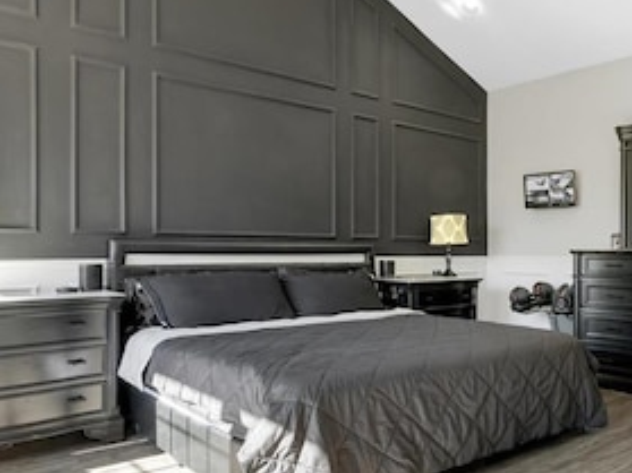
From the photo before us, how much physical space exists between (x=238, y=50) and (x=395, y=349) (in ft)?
9.41

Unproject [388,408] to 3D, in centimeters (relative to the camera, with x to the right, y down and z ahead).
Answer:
(32, 73, 258)

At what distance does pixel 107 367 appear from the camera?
3.78m

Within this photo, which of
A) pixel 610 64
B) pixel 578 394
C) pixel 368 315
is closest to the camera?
pixel 578 394

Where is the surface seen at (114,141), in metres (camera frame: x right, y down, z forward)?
(-1.26, -0.62, 4.40)

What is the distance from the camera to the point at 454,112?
6.13 meters

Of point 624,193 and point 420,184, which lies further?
point 420,184

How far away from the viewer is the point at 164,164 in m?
4.57

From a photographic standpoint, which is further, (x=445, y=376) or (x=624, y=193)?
(x=624, y=193)

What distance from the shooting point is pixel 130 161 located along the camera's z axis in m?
4.45

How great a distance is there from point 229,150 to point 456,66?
2.67 metres

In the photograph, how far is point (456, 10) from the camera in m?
5.38

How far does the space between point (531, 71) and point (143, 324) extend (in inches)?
163

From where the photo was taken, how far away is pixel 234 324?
4.02 meters

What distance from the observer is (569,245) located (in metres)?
5.44

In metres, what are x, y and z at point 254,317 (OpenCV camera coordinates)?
(-0.36, 0.54, 4.16)

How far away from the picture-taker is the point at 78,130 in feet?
14.0

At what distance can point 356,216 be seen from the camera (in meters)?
5.44

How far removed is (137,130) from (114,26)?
26.9 inches

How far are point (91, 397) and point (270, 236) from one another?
177 centimetres

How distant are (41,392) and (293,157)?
2.46 m

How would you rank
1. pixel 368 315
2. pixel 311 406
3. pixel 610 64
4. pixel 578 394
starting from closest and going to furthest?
pixel 311 406, pixel 578 394, pixel 368 315, pixel 610 64

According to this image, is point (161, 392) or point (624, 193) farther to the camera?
point (624, 193)
